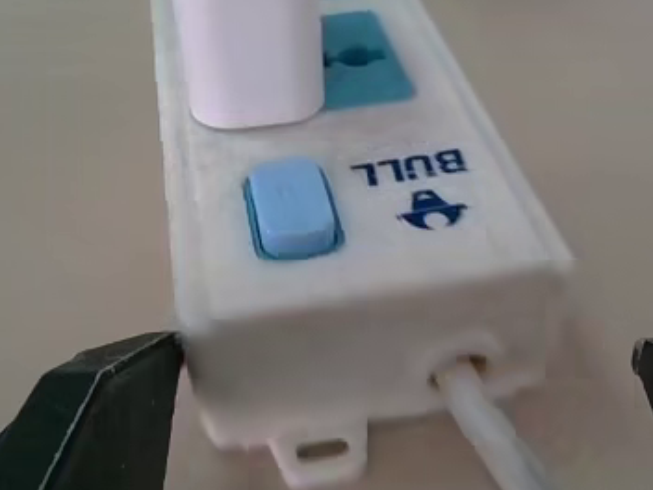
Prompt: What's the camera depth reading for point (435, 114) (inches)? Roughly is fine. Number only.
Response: 5

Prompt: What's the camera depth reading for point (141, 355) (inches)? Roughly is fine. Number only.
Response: 4

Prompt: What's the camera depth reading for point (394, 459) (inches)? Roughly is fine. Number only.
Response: 5

